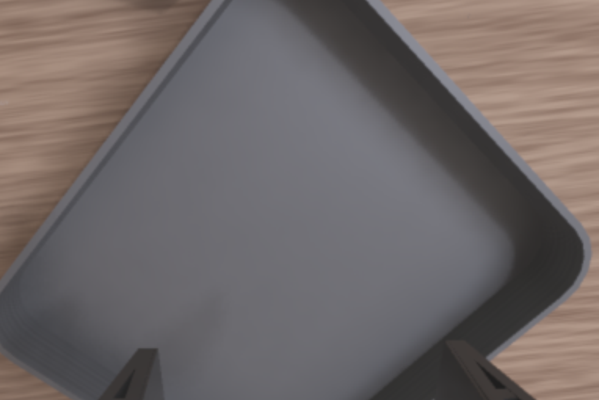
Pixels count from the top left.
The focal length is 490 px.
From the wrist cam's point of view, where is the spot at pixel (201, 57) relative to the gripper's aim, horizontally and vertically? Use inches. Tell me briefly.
About 1.2 inches to the left and 2.4 inches up.
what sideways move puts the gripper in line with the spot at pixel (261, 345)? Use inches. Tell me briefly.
Estimate: 0.2 inches to the left.
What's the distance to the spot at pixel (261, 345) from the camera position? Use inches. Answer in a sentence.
The camera is 9.8 inches from the spot at pixel (261, 345).
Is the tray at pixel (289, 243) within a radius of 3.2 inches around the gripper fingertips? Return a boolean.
false
